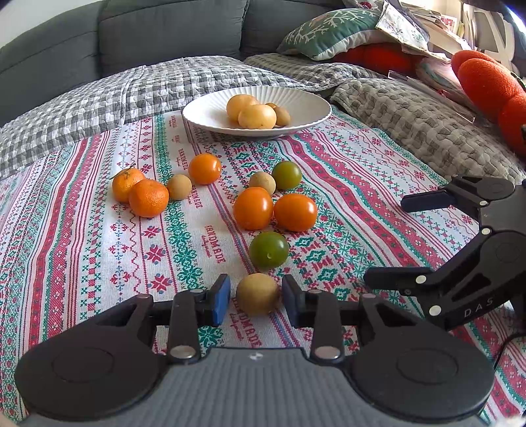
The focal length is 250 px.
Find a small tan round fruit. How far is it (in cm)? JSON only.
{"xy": [258, 293], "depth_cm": 14.0}
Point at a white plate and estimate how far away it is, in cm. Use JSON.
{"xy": [204, 112], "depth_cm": 34.0}
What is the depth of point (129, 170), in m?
0.223
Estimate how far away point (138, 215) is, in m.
0.209
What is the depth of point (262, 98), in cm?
38.7
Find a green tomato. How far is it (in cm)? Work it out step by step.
Position in the image: (269, 250)
Endpoints: (249, 256), (288, 243)
Size in the image = √((288 - 249)² + (256 - 243)²) = 41 px
Real size ≈ 2.9 cm
Distance from the camera = focal length × real size / size in the image = 250 × 2.9 / 41 = 17.7 cm
